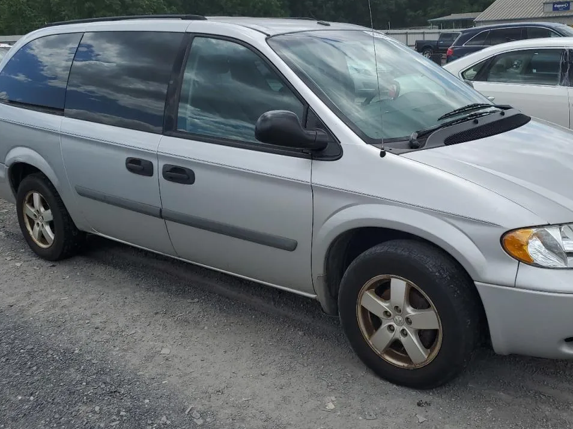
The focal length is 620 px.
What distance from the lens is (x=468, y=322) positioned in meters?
2.69

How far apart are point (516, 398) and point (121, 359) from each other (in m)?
2.07

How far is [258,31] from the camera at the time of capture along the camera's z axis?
353cm

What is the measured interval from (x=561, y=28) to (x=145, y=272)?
11777 millimetres

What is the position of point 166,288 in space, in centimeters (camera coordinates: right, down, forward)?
(-83, 51, 440)

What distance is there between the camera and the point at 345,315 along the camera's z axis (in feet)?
10.2

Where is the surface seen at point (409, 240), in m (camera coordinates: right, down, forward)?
(0.57, 0.12, 2.86)

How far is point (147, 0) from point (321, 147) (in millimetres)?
75758

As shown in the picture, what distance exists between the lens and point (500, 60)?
22.9 ft

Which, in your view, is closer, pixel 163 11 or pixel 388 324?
pixel 388 324

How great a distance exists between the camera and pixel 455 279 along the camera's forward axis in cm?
269

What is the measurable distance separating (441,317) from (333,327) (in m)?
1.07

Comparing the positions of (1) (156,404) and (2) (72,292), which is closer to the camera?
(1) (156,404)

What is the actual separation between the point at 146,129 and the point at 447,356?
7.33 feet

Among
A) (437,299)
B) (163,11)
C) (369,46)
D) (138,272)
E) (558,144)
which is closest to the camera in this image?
(437,299)

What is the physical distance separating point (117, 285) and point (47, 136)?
1.17 metres

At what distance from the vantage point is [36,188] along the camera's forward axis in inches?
189

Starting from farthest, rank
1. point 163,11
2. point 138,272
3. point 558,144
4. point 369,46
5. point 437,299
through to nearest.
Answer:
point 163,11, point 138,272, point 369,46, point 558,144, point 437,299

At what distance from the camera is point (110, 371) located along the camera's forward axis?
3.37 m

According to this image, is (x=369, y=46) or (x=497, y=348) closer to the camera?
(x=497, y=348)

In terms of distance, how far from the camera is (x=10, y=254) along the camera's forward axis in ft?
17.4

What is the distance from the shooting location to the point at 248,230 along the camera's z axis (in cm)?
341

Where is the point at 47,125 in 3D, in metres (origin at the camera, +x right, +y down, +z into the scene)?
(-1.70, -0.64, 4.52)
